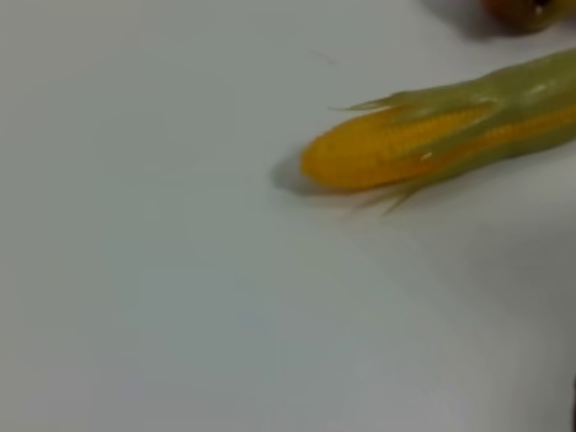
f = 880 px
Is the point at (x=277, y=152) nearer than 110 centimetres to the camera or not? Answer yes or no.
Yes.
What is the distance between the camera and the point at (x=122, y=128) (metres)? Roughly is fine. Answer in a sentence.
Seen from the camera, the point at (x=122, y=128) lies at a depth of 0.47 metres.
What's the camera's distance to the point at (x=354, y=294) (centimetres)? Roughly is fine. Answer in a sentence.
From the viewpoint of this photo, the point at (x=354, y=294) is 40 centimetres away.
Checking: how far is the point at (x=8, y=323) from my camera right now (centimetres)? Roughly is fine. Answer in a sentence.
Looking through the camera, the point at (x=8, y=323) is about 39 centimetres away.
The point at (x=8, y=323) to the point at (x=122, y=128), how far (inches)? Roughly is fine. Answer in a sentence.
The segment joining the point at (x=8, y=323) and the point at (x=122, y=128) has a length of 5 inches.
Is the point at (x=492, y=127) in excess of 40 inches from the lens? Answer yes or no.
No.
